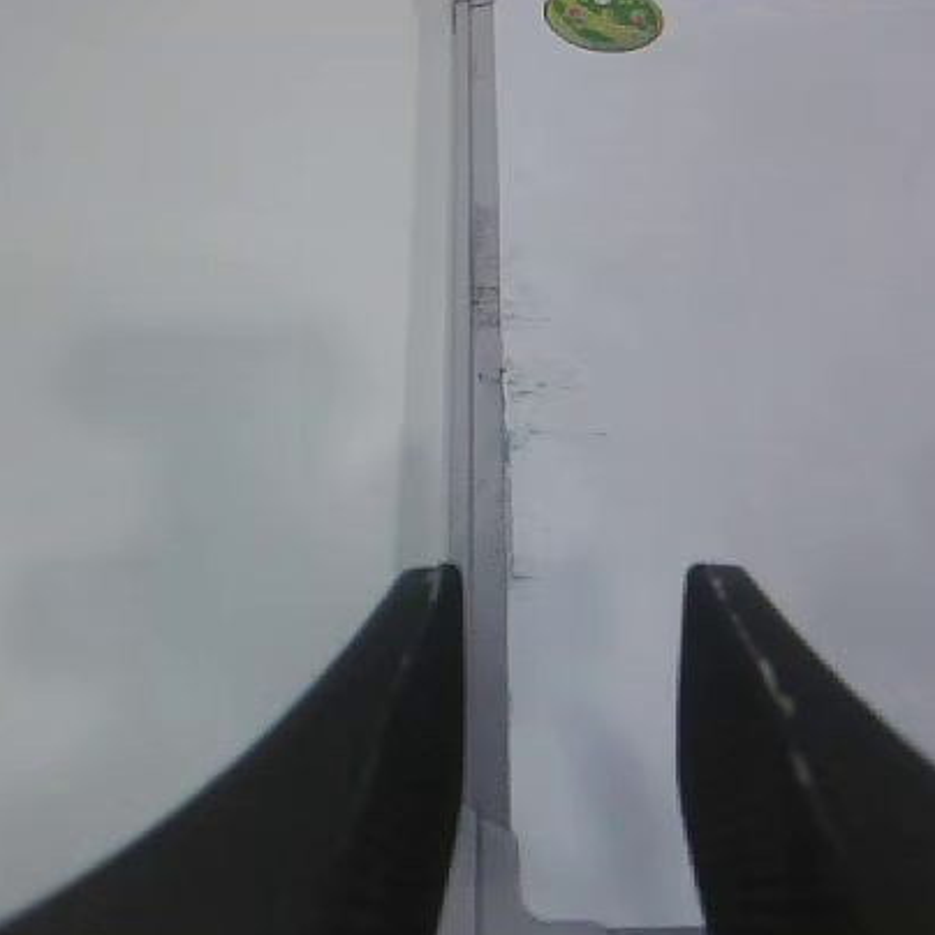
(1) Are my finger tips less than 1000mm off from the green sticker? (Y/N)
Solution: Y.
